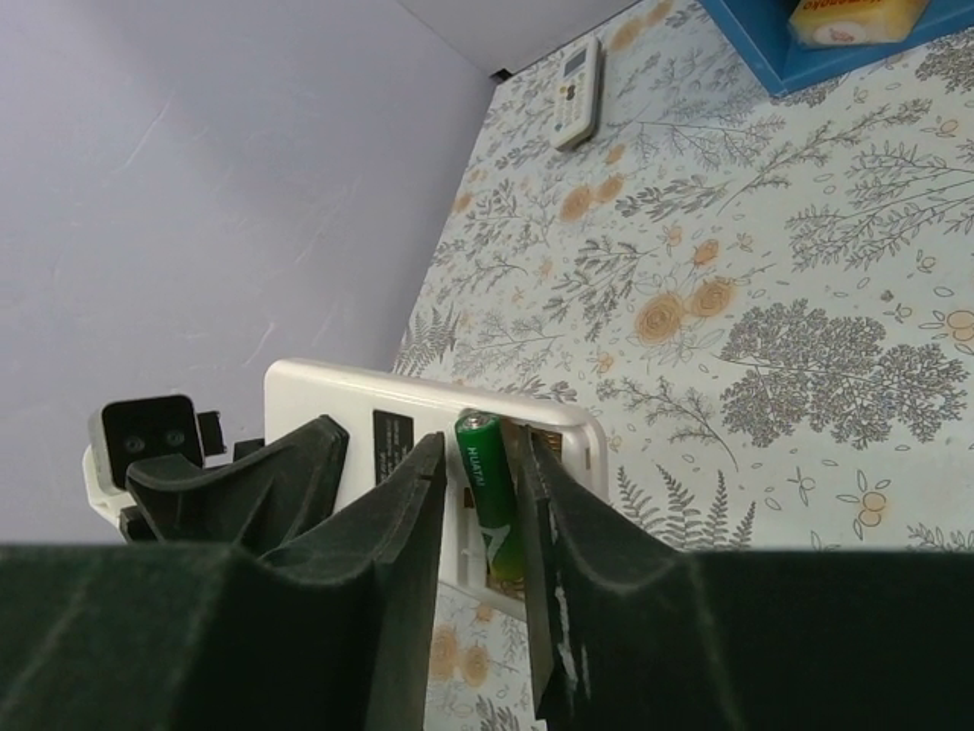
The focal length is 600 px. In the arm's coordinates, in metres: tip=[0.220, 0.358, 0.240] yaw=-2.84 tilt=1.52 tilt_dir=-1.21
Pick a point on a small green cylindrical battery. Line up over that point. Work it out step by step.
Small green cylindrical battery: pixel (478, 430)
Where the gripper would land: (482, 449)
Gap right in the picture ≈ 0.010 m
Gap up in the picture ≈ -0.002 m
Picture right, in the arm's axes = (cos(yaw), sin(yaw)) = (cos(-2.84), sin(-2.84)) = (-0.955, -0.297)
Picture up, in the arm's axes = (-sin(yaw), cos(yaw)) = (0.297, -0.955)
Move = gap right · picture right + gap up · picture up = 0.010 · (-0.955, -0.297) + (-0.002) · (0.297, -0.955) = (-0.010, -0.001) m
Goal = tip + move = (0.220, 0.358) + (-0.010, -0.001) = (0.210, 0.357) m
Length of the move = √((-0.010)² + (-0.001)²) = 0.010 m
Lined up already (within 0.02 m)? 0.010 < 0.02, so yes
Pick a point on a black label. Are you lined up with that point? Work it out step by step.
Black label: pixel (390, 427)
Where the gripper would land: (482, 449)
Gap right in the picture ≈ -0.026 m
Gap up in the picture ≈ 0.013 m
Picture right, in the arm's axes = (cos(yaw), sin(yaw)) = (cos(-2.84), sin(-2.84)) = (-0.955, -0.297)
Picture up, in the arm's axes = (-sin(yaw), cos(yaw)) = (0.297, -0.955)
Move = gap right · picture right + gap up · picture up = -0.026 · (-0.955, -0.297) + 0.013 · (0.297, -0.955) = (0.029, -0.005) m
Goal = tip + move = (0.220, 0.358) + (0.029, -0.005) = (0.249, 0.353) m
Length of the move = √(0.029² + (-0.005)²) = 0.029 m
Lined up (within 0.02 m)? 0.029 ≥ 0.02, so no
